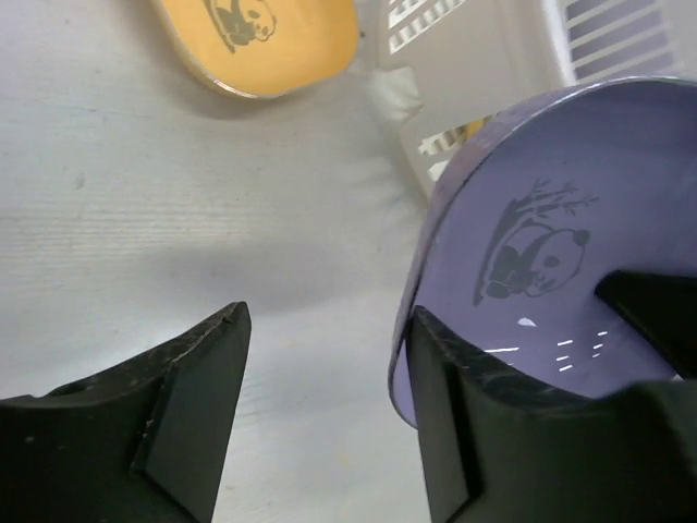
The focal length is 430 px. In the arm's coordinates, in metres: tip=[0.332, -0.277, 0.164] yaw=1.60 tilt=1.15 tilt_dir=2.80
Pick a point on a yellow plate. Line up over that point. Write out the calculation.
Yellow plate: pixel (247, 48)
Where the gripper would land: (186, 317)
Error right in the picture ≈ 0.027 m
Error up in the picture ≈ 0.181 m
Picture right, in the arm's axes = (cos(yaw), sin(yaw)) = (cos(1.60), sin(1.60)) = (-0.029, 1.000)
Picture up, in the arm's axes = (-sin(yaw), cos(yaw)) = (-1.000, -0.029)
Move = error right · picture right + error up · picture up = 0.027 · (-0.029, 1.000) + 0.181 · (-1.000, -0.029) = (-0.182, 0.022) m
New position = tip + move = (0.332, -0.277) + (-0.182, 0.022) = (0.150, -0.255) m
Distance to move = √((-0.182)² + 0.022²) = 0.183 m
Lined up before moving (within 0.02 m)? 0.183 ≥ 0.02, so no
